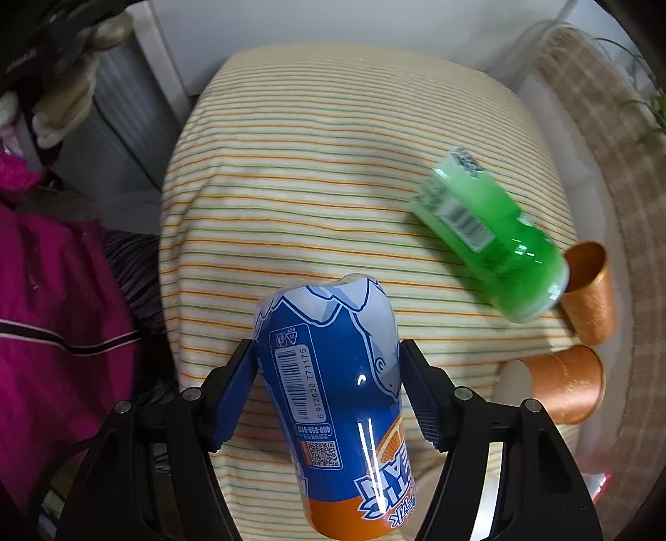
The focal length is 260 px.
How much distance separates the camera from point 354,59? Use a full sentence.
Point 354,59 sits 21.9 cm from the camera.
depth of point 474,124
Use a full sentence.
The distance between the lens and point 474,124 is 20.7 cm.
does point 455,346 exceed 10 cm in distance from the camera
Yep
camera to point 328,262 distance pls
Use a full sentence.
In camera coordinates, point 328,262 has a depth of 16.1 cm.
